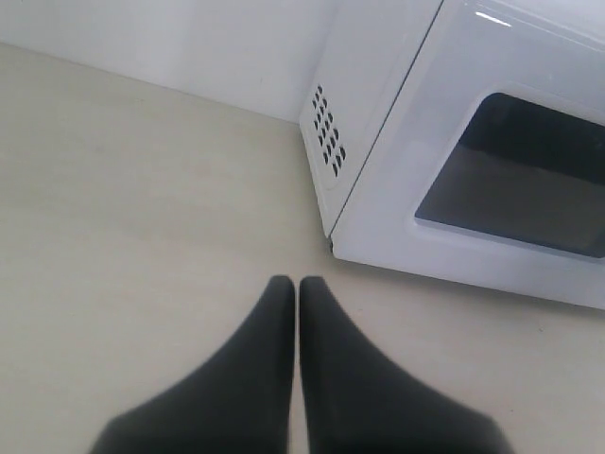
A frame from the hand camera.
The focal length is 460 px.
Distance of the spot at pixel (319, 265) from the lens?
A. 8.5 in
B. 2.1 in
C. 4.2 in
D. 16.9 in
D
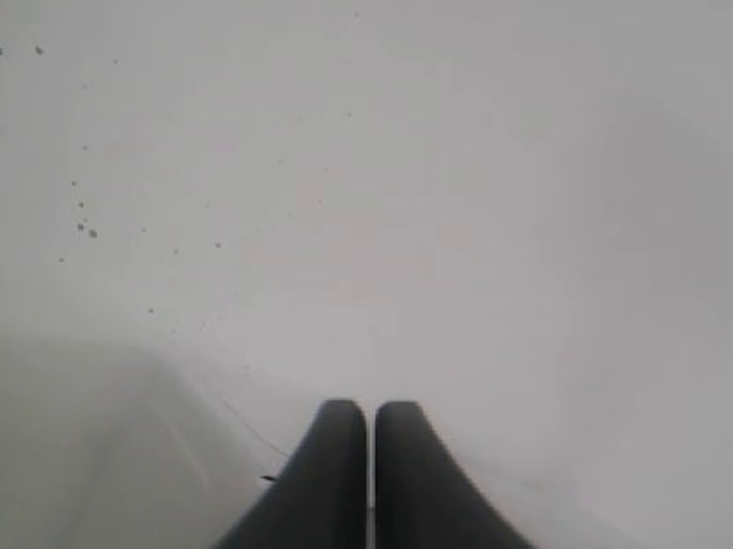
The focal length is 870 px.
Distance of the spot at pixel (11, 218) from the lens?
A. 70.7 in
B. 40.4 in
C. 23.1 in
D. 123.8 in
C
